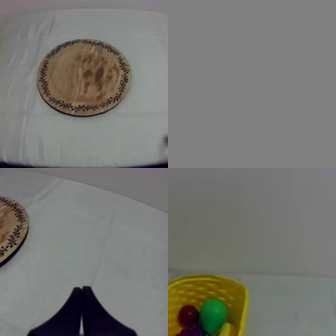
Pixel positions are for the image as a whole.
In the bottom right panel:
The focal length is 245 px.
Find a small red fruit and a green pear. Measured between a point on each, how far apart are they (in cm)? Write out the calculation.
Small red fruit: at (187, 314), depth ≈ 54.8 cm
Green pear: at (213, 314), depth ≈ 52.5 cm
Offset across the image ≈ 6.1 cm
Depth offset = 54.8 − 52.5 = 2.3 cm
Straight-line distance = √(offset across the image² + depth offset²) = √(6.1² + 2.3²) = 6.5 cm
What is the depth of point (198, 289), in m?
0.575
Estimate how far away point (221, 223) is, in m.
0.659
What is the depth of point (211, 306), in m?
0.533
